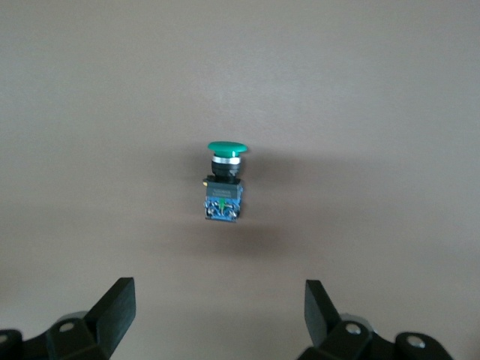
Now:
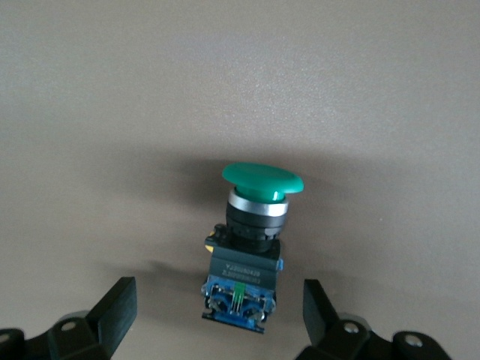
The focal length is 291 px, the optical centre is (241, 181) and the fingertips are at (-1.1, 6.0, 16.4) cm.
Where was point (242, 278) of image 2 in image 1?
[222, 195]
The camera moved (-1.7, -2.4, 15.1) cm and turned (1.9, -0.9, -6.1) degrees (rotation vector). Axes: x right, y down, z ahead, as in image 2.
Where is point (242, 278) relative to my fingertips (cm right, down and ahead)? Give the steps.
Same point in image 1: (222, 195)
Lens distortion: small
Without the rotation = (222, 195) rotated by (-1.9, 0.9, 6.1) degrees = (225, 203)
Disparity in y = 203 − 278 = -75 px
Pixels from centre = 203 − 181 = 22 px
Depth = (focal length × move down − pixels from centre × move ahead) / disparity = (291 × (-2.4) − 22 × 15.1) / (-75) = (-698.4 − 332.2) / (-75) = -1030.6 / (-75) = 13.7 cm
Right of the camera = (x − centre x) × depth / focal length = (242 − 241) × 13.7 / 291 = 0.0 cm
Down from the camera = (y − centre y) × depth / focal length = (278 − 181) × 13.7 / 291 = 4.6 cm
Offset = (right, down, depth) − fingertips = (0.0, 4.6, 13.7) − (-1.1, 6.0, 16.4) = (1.1, -1.4, -2.7) cm
Would closing now pinch that exact spot? maybe
